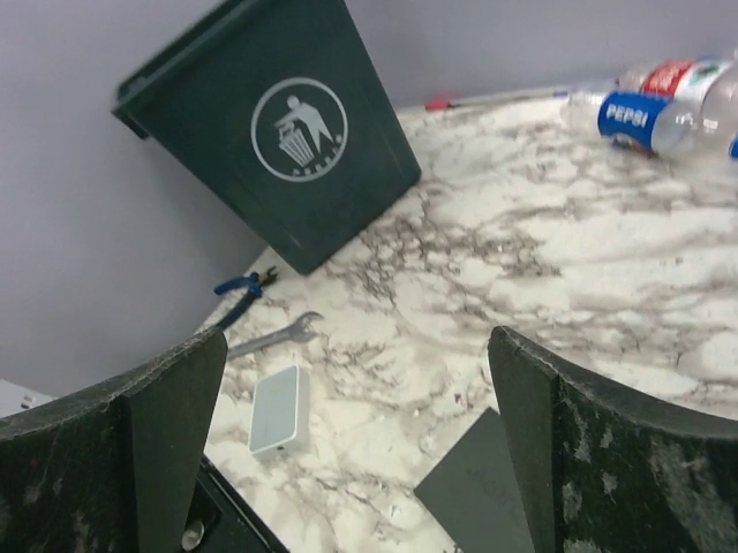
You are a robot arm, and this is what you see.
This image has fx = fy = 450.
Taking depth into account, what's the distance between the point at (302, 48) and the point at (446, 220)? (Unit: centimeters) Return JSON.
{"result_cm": 28.7}
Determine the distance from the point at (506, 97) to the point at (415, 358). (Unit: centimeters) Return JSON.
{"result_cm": 51.2}
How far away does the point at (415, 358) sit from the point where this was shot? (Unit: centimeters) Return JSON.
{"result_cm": 50.6}
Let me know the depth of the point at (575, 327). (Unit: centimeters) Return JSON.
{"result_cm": 43.1}
